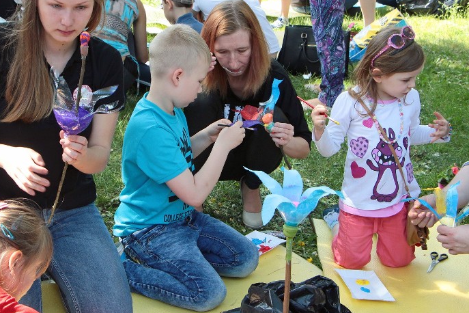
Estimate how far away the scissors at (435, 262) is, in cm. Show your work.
Edges: (427, 272), (448, 255)
Physical size across the line of sight ≈ 12.8 cm
Apparent size = √((448 - 427)² + (272 - 255)²) = 27 px
Focal length ≈ 610 px
Distance from the camera = focal length · physical size / apparent size = 610 · 12.8 / 27 = 289.2 cm
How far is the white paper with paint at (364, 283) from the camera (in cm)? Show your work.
Edges: (335, 269), (394, 300)
Physical size across the line of sight ≈ 29.2 cm
Apparent size = √((394 - 335)² + (300 - 269)²) = 67 px
Distance from the camera = focal length · physical size / apparent size = 610 · 29.2 / 67 = 265.9 cm
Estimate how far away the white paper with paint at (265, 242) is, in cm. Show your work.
Edges: (259, 254), (285, 240)
Physical size across the line of sight ≈ 14.5 cm
Apparent size = √((285 - 259)² + (254 - 240)²) = 30 px
Distance from the camera = focal length · physical size / apparent size = 610 · 14.5 / 30 = 294.8 cm
